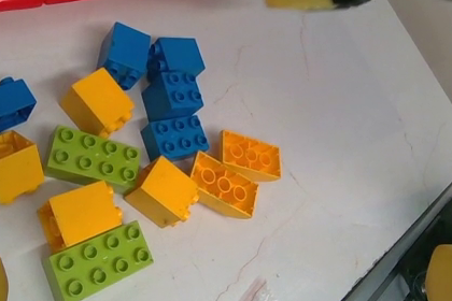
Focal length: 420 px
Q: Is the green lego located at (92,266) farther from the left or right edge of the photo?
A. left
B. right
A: B. right
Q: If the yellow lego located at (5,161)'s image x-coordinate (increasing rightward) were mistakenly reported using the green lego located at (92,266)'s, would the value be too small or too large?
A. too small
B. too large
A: B. too large
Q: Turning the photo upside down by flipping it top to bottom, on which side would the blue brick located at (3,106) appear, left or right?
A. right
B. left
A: B. left
